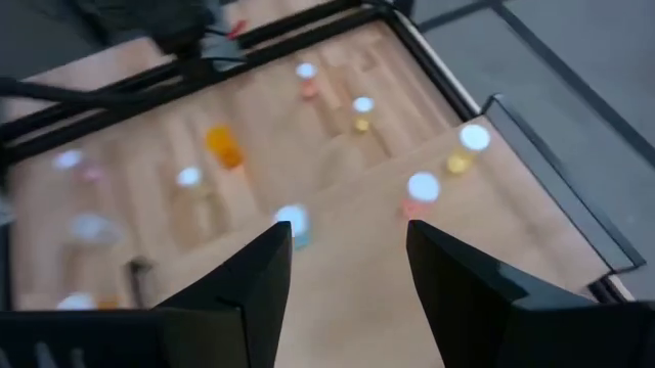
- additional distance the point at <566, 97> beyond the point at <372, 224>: 1.203 m
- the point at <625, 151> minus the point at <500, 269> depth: 1.341 m
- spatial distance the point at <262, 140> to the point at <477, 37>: 1.628 m
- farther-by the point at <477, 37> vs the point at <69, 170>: 1.170 m
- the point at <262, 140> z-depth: 0.558 m
